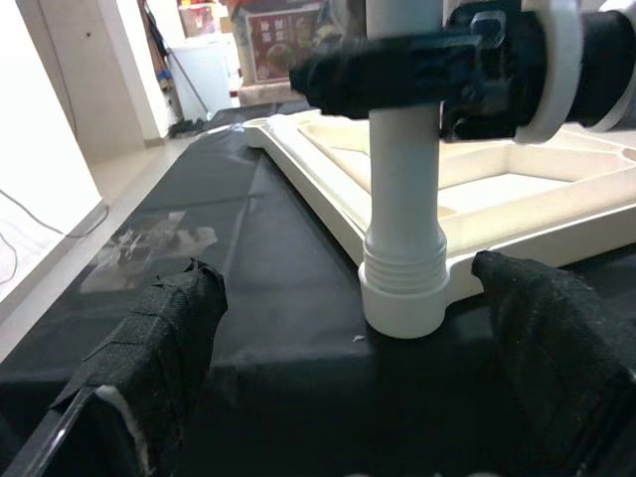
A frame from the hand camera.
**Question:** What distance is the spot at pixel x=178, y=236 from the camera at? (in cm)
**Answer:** about 42.1 centimeters

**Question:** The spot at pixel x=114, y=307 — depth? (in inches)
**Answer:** about 12.6 inches

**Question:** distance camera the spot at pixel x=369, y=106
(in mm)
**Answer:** about 171 millimeters

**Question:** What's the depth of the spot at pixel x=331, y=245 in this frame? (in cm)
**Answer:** about 36.6 centimeters

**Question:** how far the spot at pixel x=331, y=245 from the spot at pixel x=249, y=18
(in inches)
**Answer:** about 44.9 inches

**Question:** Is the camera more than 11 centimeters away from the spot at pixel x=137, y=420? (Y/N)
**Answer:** N

